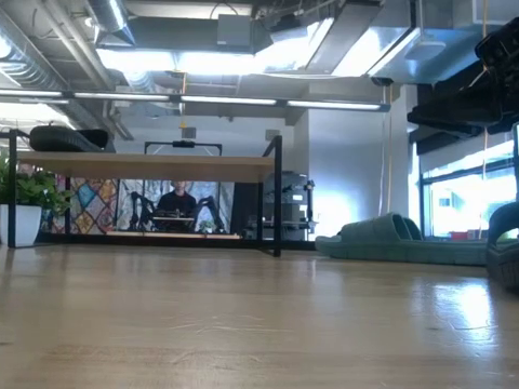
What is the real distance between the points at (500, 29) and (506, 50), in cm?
2.3
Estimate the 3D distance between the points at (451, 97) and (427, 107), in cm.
2.4
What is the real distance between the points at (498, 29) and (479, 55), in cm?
4.5
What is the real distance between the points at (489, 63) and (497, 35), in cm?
4.5
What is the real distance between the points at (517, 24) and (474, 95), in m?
0.078
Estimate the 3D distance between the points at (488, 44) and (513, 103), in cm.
9.4
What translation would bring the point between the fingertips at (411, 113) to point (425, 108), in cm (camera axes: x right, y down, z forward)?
0.4, -0.1, -2.0
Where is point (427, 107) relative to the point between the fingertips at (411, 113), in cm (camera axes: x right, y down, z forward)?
0.6, -0.2, -2.2
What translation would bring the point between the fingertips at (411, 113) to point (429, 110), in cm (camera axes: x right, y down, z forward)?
0.8, 0.2, -2.3
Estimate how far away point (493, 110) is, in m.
0.362
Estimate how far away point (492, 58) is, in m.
0.407
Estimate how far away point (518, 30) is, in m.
0.361
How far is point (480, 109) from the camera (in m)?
0.375
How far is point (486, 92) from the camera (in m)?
0.372
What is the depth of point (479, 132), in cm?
44.8
